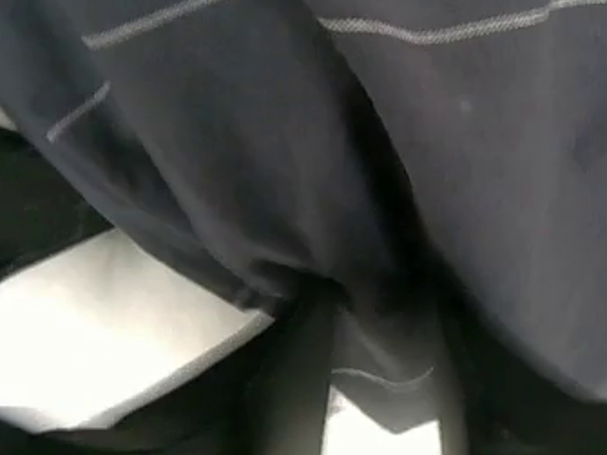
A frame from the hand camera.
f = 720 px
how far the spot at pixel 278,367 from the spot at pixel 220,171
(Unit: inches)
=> It comes to 1.6 in.
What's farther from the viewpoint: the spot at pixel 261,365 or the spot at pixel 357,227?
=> The spot at pixel 357,227 lies farther out.
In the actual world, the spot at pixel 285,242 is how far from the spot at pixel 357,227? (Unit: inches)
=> ~0.5 in
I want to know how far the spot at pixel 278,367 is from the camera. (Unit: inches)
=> That's 3.7 in.
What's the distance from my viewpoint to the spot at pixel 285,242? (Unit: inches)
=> I'd estimate 5.1 in.
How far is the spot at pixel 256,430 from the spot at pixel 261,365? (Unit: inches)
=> Roughly 0.7 in in a straight line.
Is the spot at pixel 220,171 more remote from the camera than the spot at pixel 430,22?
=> Yep.
